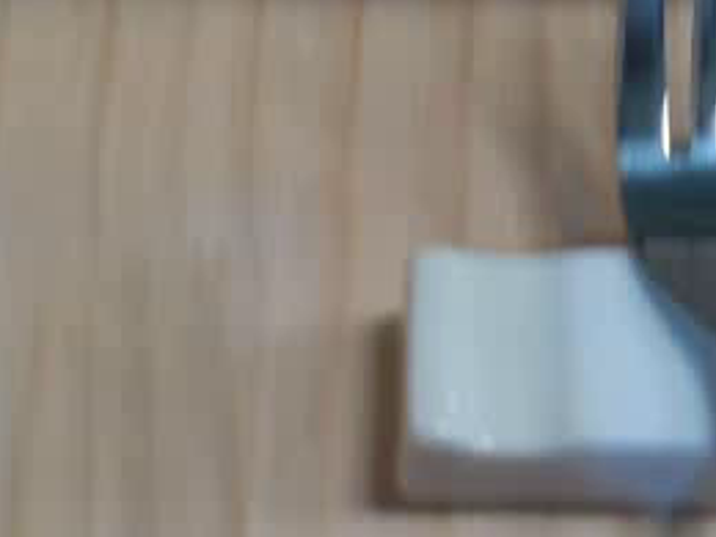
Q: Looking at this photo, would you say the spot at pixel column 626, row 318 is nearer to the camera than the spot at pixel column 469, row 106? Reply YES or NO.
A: YES
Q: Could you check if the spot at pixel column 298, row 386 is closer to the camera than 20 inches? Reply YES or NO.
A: YES
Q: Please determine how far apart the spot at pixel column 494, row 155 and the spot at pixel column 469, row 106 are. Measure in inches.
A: Roughly 0.4 inches
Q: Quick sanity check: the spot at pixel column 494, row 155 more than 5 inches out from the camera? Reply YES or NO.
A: YES
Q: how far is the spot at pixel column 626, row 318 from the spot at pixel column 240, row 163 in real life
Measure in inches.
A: Roughly 2.7 inches
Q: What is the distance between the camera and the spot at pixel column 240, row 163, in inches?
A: Roughly 10.1 inches
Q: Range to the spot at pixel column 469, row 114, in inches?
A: Roughly 10.3 inches
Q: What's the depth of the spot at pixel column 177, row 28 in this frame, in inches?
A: Roughly 10.7 inches
